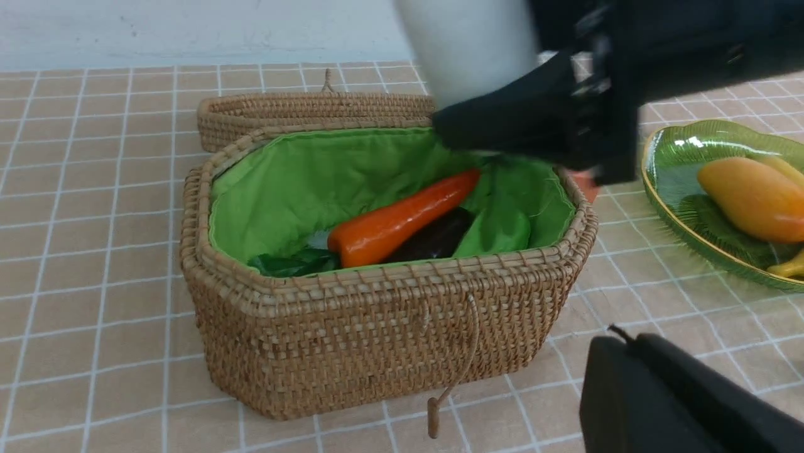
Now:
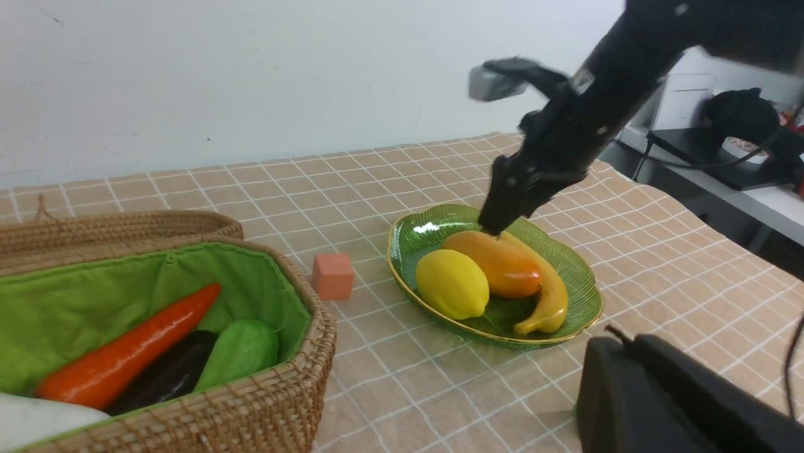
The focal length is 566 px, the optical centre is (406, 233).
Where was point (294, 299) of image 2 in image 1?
[558, 189]
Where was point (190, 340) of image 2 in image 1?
[452, 215]
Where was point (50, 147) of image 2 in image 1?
[333, 27]
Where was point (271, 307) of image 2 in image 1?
[530, 195]
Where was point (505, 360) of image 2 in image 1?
[760, 298]
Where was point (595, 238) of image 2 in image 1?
out of view
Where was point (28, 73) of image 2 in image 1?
out of view
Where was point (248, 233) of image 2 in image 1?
hidden
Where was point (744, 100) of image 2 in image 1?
out of view
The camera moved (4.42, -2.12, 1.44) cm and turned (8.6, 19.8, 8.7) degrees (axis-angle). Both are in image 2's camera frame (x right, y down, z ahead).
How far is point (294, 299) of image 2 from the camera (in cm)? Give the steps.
In image 1: (558, 189)
Lens distortion: small
Without the rotation = (558, 189) rotated by (-8.6, -19.8, -8.7) degrees = (357, 268)
Disparity in x = 357 − 294 = 63 px
Pixels from centre = 357 − 406 = -49 px
Depth = (focal length × move right − pixels from centre × move ahead) / disparity = (566 × 4.42 − (-49) × 1.44) / 63 = (2501.72 − (-70.56)) / 63 = 2572.28 / 63 = 40.8 cm
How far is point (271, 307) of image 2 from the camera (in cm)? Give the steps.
In image 1: (530, 195)
Lens distortion: small
Without the rotation = (530, 195) rotated by (-8.6, -19.8, -8.7) degrees = (332, 277)
Disparity in x = 332 − 271 = 61 px
Pixels from centre = 332 − 406 = -74 px
Depth = (focal length × move right − pixels from centre × move ahead) / disparity = (566 × 4.42 − (-74) × 1.44) / 61 = (2501.72 − (-106.56)) / 61 = 2608.28 / 61 = 42.8 cm
